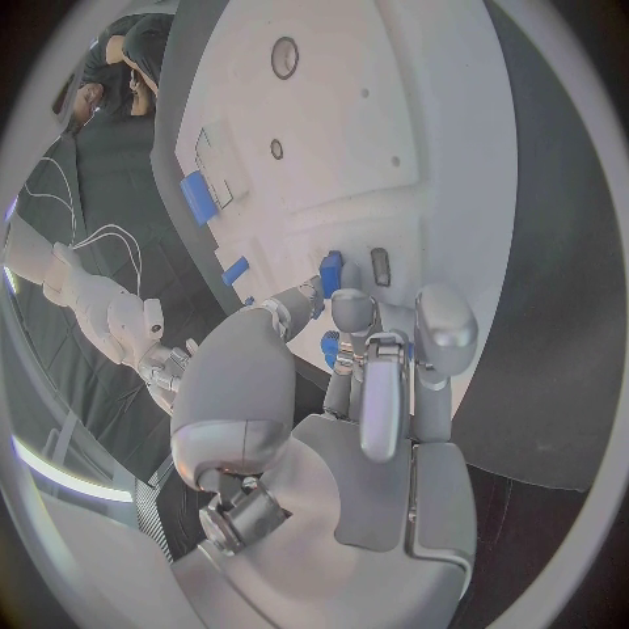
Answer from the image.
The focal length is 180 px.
Which is closer to the camera if you compare the point at 437,169 and the point at 409,222?
point at 437,169

Which is closer to the camera if you compare the point at 227,277 and the point at 399,304?
point at 399,304

Which is closer to the camera if you compare the point at 300,278 and the point at 232,258?
point at 300,278

Estimate depth: the point at 380,153. Use cm. Digits only.
7

I'd like to know the distance between the point at 227,277 and the point at 399,304. Use cm. Digits only.
20

